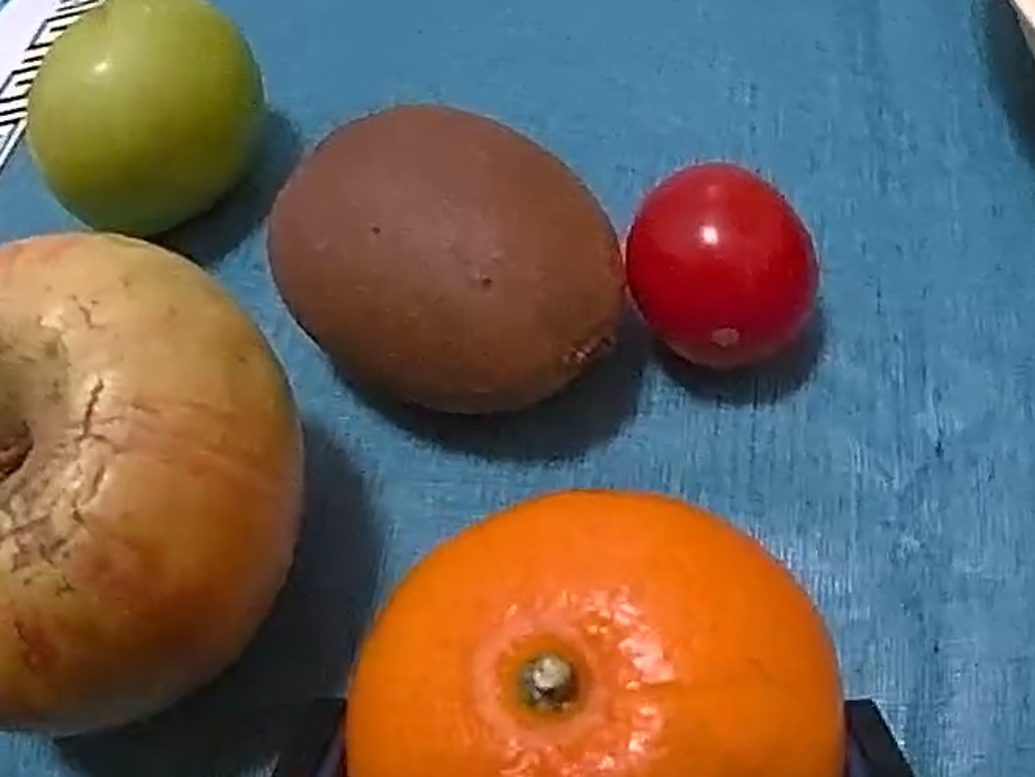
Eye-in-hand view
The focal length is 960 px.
Question: A person stands across from the camera looking straight at it. To that person, is the cherry tomato near (719, 247) on the left or right side of the kiwi?
Answer: left

Question: If the picture were rotated 90 degrees clockwise, would the kiwi appear below or above the cherry tomato near (719, 247)?
Answer: above

